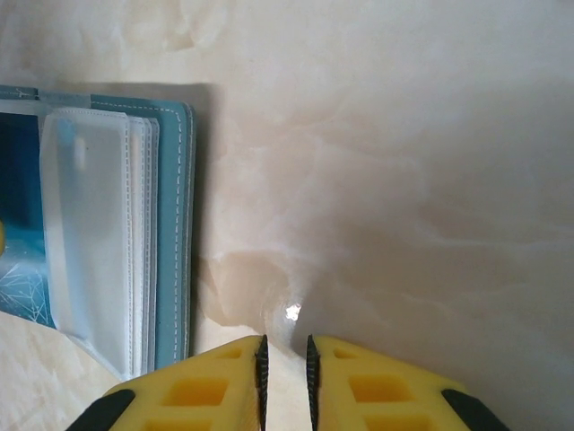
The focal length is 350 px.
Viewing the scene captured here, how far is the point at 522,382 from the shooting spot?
6.8 centimetres

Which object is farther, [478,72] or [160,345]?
[160,345]

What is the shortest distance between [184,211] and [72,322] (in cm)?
8.2

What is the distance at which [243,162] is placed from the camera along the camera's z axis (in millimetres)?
99

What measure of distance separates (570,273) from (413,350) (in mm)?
34

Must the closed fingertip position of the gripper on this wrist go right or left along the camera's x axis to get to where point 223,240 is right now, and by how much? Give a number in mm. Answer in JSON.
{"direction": "left", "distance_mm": 20}

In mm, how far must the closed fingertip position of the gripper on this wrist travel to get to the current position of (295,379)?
11

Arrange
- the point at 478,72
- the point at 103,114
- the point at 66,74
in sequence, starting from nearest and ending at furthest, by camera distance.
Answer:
the point at 478,72 < the point at 103,114 < the point at 66,74

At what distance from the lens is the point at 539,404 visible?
0.07 metres

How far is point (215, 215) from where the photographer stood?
108mm

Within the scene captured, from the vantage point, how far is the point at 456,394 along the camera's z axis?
6.2 cm

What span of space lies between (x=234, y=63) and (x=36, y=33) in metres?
0.12

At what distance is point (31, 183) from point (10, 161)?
15mm

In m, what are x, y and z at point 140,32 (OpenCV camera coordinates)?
(-0.049, -0.062, 0.116)

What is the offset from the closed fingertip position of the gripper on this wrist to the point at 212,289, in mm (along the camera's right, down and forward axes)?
(-25, -13, 20)

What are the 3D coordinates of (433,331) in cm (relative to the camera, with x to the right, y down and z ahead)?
(3.2, 2.4, 7.6)

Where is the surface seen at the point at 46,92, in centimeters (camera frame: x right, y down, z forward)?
(-10.6, -5.6, 15.3)

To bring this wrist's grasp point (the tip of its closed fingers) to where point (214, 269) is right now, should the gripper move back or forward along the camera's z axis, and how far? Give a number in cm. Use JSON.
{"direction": "forward", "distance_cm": 1.8}

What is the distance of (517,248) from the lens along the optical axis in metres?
0.07

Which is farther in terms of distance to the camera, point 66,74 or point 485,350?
point 66,74

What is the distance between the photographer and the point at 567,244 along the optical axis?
2.40 inches

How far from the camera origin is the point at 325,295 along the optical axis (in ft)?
0.29

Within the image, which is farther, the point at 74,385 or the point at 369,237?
the point at 74,385

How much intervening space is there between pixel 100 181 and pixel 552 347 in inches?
4.89

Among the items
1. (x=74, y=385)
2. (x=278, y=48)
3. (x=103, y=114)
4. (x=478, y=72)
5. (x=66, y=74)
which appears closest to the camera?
(x=478, y=72)

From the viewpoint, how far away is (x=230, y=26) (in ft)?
0.31
